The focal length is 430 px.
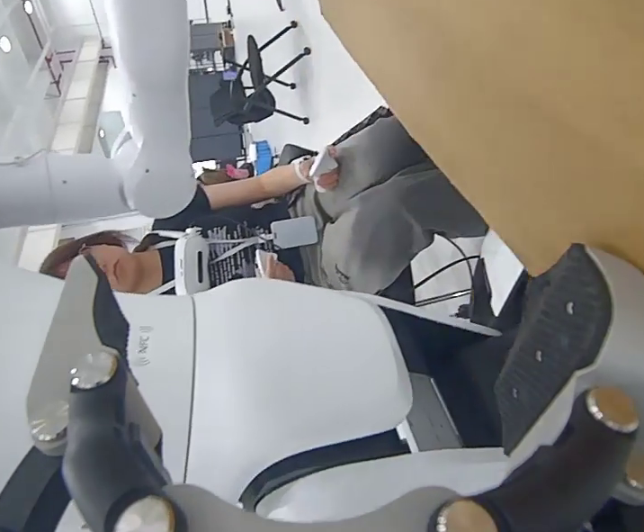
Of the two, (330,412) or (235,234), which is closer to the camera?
(330,412)

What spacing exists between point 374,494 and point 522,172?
0.30m

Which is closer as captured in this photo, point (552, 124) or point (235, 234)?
point (552, 124)

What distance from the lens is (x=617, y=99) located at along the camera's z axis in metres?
0.07

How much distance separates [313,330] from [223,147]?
396.0 cm

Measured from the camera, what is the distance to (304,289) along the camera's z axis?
0.45 metres

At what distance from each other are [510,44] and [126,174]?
57.7cm

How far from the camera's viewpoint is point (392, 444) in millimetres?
374

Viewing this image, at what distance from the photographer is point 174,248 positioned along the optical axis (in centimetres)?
113.8

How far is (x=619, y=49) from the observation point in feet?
0.23

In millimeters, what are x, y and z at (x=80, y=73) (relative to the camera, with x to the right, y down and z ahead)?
(-3322, -2600, 5594)

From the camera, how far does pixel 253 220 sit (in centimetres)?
118.5

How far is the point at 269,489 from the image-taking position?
33.5cm

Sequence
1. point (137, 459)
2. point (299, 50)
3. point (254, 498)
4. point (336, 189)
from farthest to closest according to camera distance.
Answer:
point (299, 50)
point (336, 189)
point (254, 498)
point (137, 459)

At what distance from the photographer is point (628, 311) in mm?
76

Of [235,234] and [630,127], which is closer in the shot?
[630,127]

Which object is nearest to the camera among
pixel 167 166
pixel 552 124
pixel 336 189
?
pixel 552 124

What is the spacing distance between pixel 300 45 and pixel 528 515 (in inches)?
149.17

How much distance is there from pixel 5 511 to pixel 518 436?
0.09 meters

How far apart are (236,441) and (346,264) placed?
0.70 m

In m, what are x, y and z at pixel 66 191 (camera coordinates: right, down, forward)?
(-0.342, -0.097, 0.558)

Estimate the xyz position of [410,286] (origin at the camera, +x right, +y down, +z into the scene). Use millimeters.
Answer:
(205, 53, 1037)

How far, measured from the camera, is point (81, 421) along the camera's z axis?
0.245ft
